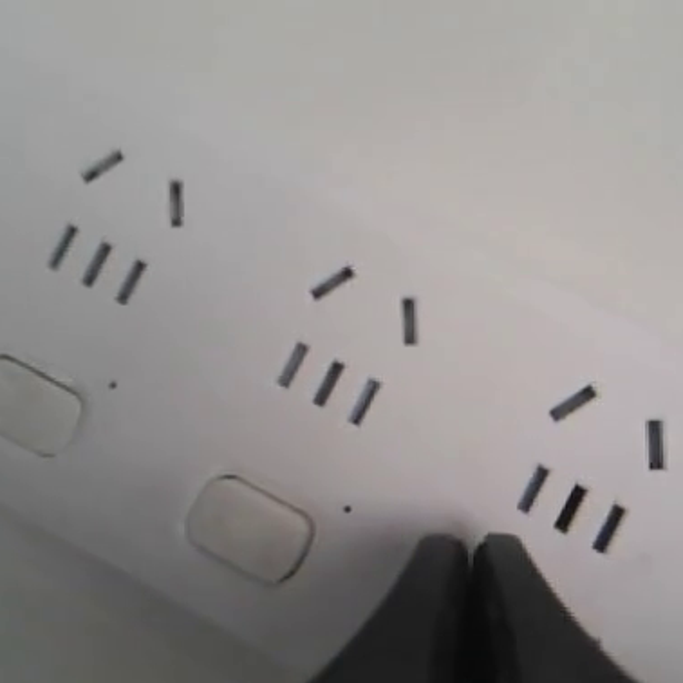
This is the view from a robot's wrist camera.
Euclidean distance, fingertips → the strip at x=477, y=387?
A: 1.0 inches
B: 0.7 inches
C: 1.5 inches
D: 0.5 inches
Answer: C
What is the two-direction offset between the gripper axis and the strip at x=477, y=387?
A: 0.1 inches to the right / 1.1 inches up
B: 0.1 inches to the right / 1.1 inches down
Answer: A
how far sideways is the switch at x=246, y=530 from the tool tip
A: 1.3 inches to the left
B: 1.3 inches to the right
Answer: A
